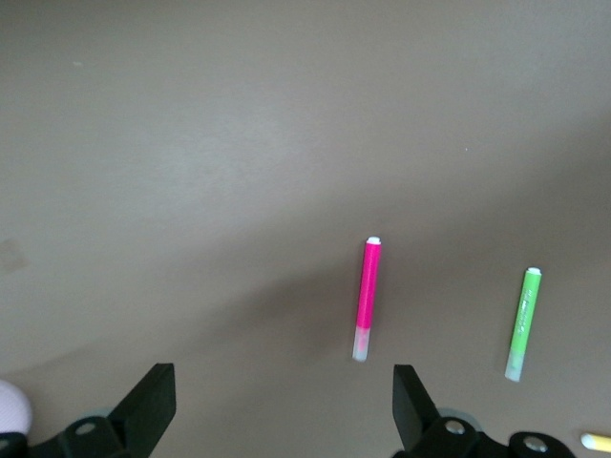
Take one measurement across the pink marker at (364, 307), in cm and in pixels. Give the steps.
Actual size ~ 13.8 cm
Opposite edges: (358, 361), (374, 237)
Apparent size = sqrt((374 - 358)**2 + (361 - 237)**2) = 125 px
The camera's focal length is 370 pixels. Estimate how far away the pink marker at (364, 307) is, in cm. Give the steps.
Depth = focal length * actual size / apparent size = 370 * 13.8 / 125 = 40.8 cm
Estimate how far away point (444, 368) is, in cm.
42.2
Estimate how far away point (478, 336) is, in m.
0.423
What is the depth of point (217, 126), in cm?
35.8
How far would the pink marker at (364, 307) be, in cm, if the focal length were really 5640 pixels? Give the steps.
Depth = focal length * actual size / apparent size = 5640 * 13.8 / 125 = 622.7 cm
